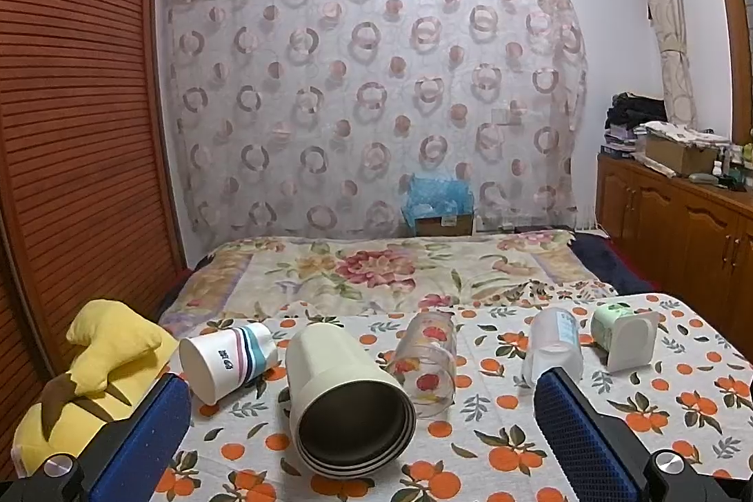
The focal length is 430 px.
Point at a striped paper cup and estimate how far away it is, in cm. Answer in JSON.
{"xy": [224, 360], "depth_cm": 37.5}
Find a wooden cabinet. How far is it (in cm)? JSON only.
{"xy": [723, 246], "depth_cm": 116.7}
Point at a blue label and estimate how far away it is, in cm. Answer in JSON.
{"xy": [566, 327], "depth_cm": 37.3}
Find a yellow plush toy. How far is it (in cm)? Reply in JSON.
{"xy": [98, 380], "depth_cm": 51.1}
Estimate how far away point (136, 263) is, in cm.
112.4
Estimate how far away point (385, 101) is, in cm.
210.2
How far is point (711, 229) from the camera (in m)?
1.24
